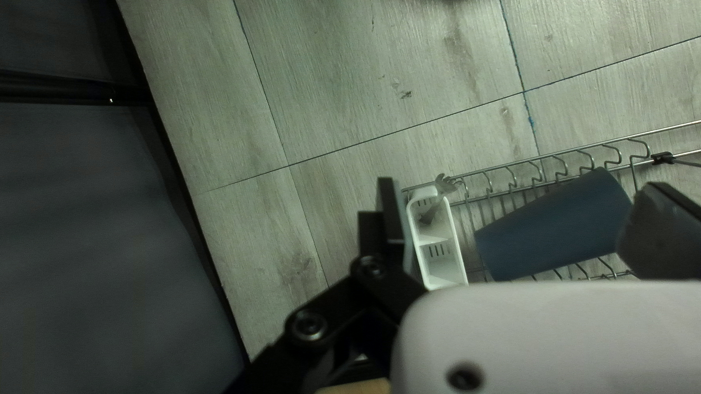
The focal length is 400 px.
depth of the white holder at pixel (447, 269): 45.9 cm
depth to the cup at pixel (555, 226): 41.7 cm
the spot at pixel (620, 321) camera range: 7.3 cm
